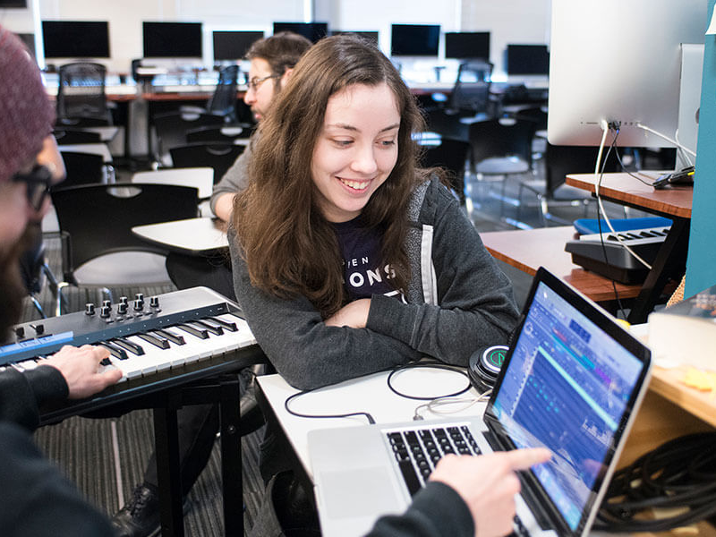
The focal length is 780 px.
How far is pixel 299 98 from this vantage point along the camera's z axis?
1480 millimetres

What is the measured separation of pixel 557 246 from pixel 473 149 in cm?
324

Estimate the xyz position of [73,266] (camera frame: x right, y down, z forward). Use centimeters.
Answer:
(-103, -1, 288)

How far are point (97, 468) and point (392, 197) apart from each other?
57.0 inches

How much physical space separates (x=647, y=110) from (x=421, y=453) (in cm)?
127

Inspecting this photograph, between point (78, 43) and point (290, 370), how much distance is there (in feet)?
26.5

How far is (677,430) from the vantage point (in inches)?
39.9

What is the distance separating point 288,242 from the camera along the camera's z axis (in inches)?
58.8

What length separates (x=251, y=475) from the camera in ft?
7.85

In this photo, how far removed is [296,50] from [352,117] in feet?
5.52

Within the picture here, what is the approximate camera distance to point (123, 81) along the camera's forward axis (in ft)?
29.6

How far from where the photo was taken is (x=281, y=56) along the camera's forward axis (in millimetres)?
2984

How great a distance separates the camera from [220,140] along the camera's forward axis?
4581 mm

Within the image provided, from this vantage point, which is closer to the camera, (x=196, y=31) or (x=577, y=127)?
(x=577, y=127)

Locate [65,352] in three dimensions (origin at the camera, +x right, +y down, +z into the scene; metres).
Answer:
(-0.52, 0.15, 1.42)

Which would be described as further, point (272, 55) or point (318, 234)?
point (272, 55)

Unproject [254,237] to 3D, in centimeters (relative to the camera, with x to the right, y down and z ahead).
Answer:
(-20, -6, 151)

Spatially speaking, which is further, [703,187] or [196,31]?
[196,31]

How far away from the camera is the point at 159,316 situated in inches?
65.4

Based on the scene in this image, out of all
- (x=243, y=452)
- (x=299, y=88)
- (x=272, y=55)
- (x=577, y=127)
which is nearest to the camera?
(x=299, y=88)

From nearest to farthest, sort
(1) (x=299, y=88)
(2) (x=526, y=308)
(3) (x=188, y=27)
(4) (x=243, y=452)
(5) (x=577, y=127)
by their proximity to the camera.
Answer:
1. (2) (x=526, y=308)
2. (1) (x=299, y=88)
3. (5) (x=577, y=127)
4. (4) (x=243, y=452)
5. (3) (x=188, y=27)

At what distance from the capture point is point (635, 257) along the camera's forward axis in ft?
6.54

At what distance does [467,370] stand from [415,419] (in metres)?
0.25
